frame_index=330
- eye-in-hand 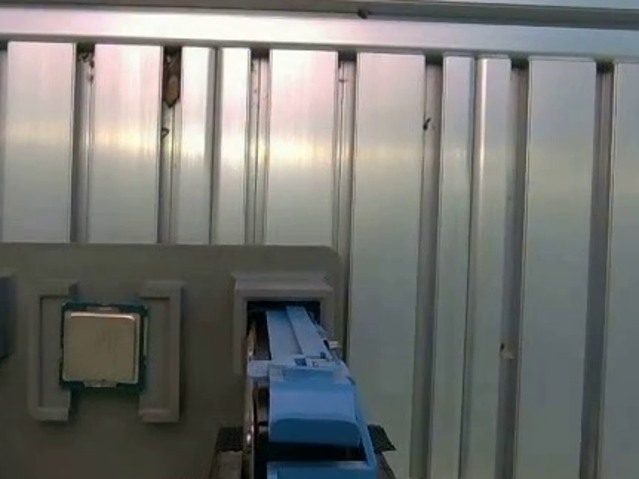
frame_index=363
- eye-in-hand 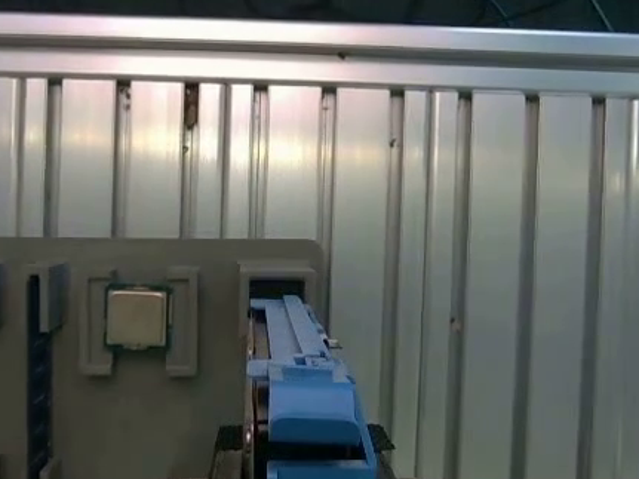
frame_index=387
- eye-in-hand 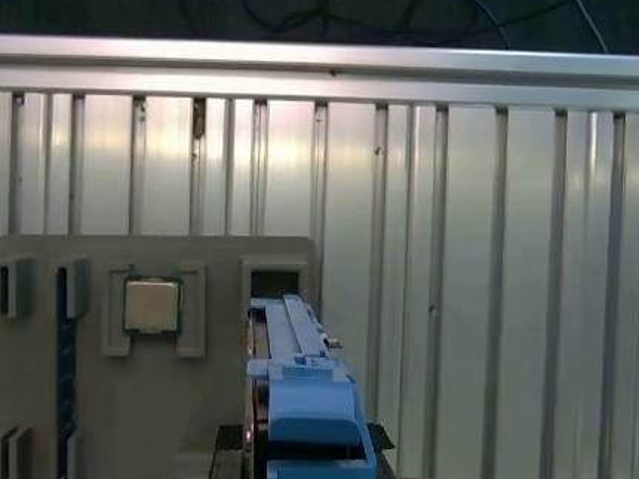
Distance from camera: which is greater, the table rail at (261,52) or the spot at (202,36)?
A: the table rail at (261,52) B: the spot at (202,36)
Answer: B: the spot at (202,36)
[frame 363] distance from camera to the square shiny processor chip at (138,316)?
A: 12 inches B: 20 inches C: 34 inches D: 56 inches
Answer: A: 12 inches
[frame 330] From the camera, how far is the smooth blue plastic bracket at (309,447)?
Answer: 5 inches
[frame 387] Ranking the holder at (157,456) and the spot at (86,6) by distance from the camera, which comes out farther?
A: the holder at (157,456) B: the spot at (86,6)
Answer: B: the spot at (86,6)
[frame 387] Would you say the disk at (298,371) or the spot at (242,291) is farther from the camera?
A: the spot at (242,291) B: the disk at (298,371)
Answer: A: the spot at (242,291)
